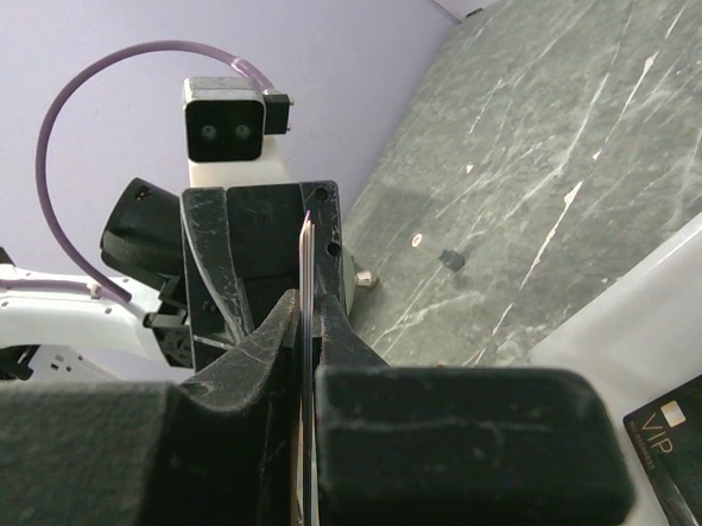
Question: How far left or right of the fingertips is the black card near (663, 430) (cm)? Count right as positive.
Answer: 16.9

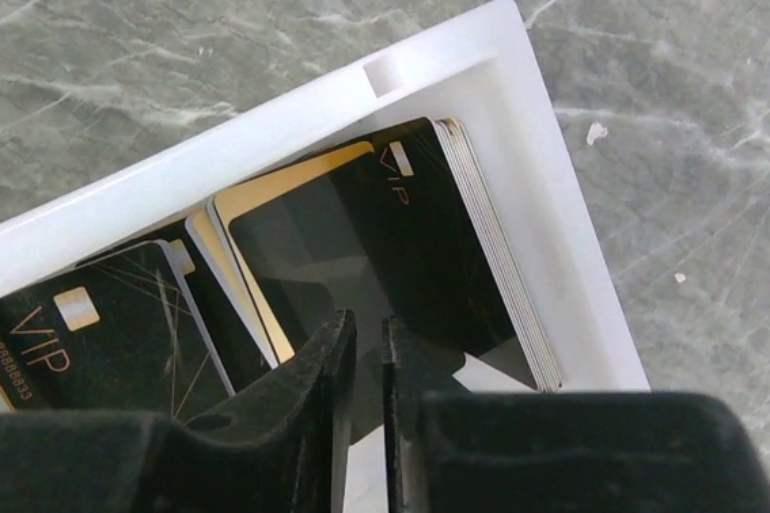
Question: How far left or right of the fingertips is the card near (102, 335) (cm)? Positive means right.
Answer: -7.4

